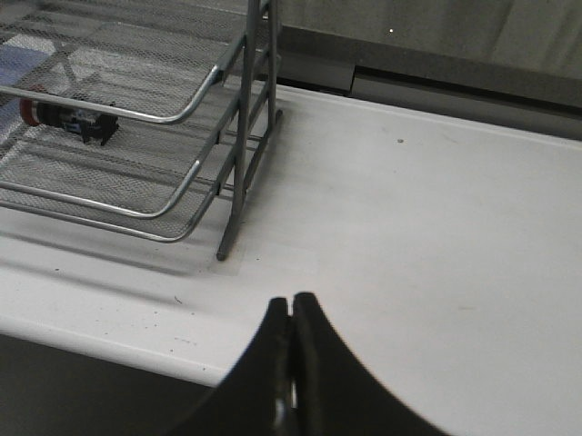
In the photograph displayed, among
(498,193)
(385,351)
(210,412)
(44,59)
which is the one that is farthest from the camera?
(498,193)

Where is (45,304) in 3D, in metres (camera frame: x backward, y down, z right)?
(-0.391, 0.084, -0.210)

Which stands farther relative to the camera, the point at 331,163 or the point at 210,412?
the point at 331,163

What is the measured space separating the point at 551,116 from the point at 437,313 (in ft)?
1.30

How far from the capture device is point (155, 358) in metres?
0.37

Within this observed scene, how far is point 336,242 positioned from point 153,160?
0.23 meters

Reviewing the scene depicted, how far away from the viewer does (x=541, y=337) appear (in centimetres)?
41.6

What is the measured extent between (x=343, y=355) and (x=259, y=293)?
1.130ft

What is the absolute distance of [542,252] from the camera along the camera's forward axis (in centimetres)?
49.6

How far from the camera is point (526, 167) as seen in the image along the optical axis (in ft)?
1.99

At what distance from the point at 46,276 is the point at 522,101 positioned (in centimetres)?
63.5

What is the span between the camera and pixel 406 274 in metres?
0.45

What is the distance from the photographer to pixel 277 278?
0.44 metres

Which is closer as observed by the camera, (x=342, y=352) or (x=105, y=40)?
(x=342, y=352)

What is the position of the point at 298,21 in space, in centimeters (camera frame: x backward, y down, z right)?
(-64.5, -26.7, 1.5)

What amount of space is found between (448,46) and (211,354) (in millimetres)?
519

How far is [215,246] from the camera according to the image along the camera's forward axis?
0.46 metres

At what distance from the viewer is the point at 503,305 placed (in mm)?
438

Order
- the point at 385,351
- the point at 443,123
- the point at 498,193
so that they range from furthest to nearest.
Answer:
the point at 443,123 → the point at 498,193 → the point at 385,351

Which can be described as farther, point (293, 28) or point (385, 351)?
point (293, 28)

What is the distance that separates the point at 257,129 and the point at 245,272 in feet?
0.74

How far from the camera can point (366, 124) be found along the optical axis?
0.64 meters

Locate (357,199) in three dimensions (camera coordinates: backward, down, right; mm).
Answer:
(-530, -10, 83)
